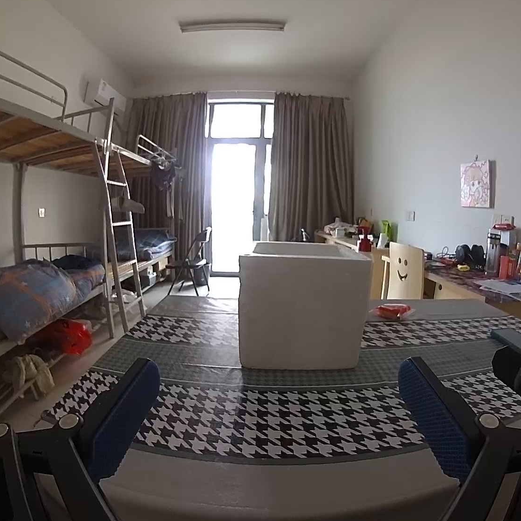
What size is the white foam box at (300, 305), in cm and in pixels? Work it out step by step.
True size: about 17.1 cm
Edges: (239, 304), (367, 307)
Size in the image = sqrt((367 - 239)^2 + (307 - 304)^2) = 128 px
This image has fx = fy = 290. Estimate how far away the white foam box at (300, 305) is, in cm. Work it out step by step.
Depth = focal length * true size / size in the image = 290 * 17.1 / 128 = 38.7 cm
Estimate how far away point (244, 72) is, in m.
3.450
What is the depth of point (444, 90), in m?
1.595
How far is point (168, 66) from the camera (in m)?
3.094
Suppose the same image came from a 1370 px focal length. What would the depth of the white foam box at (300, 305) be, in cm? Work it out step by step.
Depth = focal length * true size / size in the image = 1370 * 17.1 / 128 = 183.0 cm
